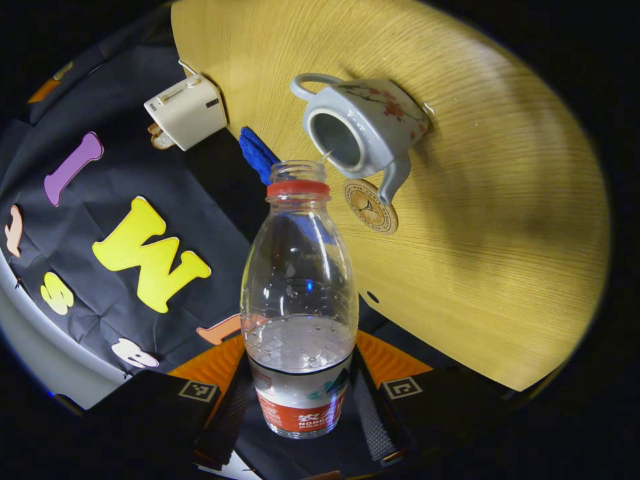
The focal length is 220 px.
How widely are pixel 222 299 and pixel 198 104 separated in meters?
0.635

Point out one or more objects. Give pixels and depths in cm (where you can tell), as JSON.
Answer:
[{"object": "water bottle", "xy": [299, 279]}, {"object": "desk", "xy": [477, 267], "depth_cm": 21.5}, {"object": "coaster", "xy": [371, 207]}, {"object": "teapot", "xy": [361, 127], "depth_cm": 11.7}]

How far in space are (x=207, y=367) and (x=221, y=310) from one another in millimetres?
640

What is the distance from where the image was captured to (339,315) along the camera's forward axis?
0.084 metres

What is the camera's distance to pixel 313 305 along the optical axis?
8.0 cm

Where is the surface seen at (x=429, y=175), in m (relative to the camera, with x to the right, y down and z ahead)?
(0.115, -0.076, 0.190)

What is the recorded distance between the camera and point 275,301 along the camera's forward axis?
0.258 feet

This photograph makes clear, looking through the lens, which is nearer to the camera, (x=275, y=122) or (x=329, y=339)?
(x=329, y=339)

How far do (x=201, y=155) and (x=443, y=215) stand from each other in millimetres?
610

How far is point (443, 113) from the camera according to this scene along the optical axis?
11.8 centimetres

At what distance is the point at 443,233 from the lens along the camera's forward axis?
236 mm

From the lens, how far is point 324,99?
0.384 feet

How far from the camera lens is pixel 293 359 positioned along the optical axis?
0.245 feet

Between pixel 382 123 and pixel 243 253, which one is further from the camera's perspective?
pixel 243 253

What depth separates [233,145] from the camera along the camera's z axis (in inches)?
20.98

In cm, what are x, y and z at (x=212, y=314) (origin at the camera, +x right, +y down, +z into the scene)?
(-36.1, 28.8, 60.8)

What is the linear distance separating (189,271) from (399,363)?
2.104 feet

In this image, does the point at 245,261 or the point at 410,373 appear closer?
the point at 410,373
